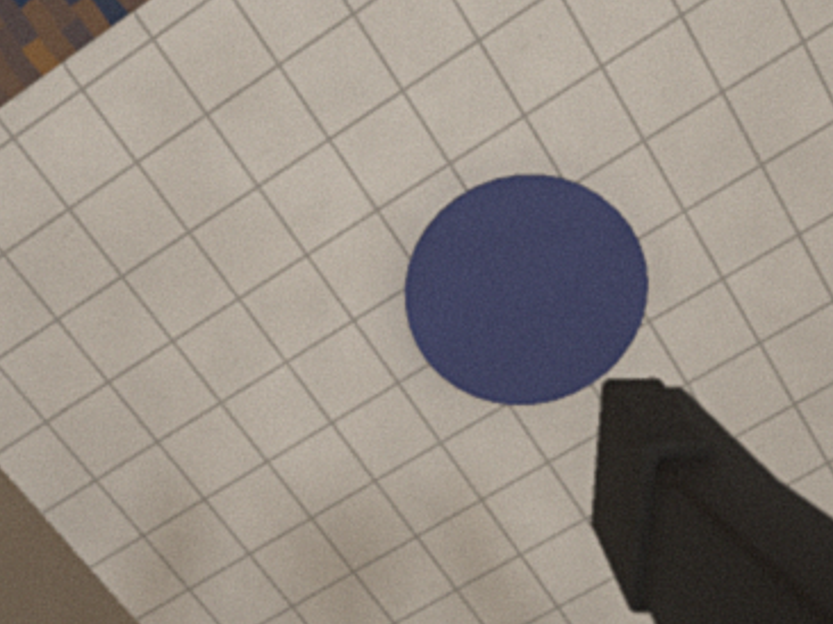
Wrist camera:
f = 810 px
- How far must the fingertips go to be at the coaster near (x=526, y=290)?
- 0.196 meters
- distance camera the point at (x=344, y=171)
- 0.280 meters
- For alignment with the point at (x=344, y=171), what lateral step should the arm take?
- right: 0.007 meters
